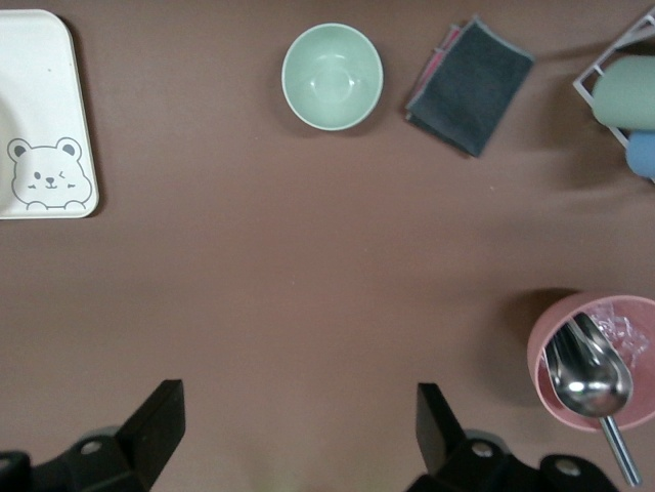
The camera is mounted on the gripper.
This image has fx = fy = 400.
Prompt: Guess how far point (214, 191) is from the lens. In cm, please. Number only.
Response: 55.6

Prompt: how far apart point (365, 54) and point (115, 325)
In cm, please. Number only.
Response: 53.3

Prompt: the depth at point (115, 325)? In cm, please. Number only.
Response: 61.0

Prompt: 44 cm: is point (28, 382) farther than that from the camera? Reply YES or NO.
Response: YES

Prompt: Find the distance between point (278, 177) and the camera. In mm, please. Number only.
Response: 549

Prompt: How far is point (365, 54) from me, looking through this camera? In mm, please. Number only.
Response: 476

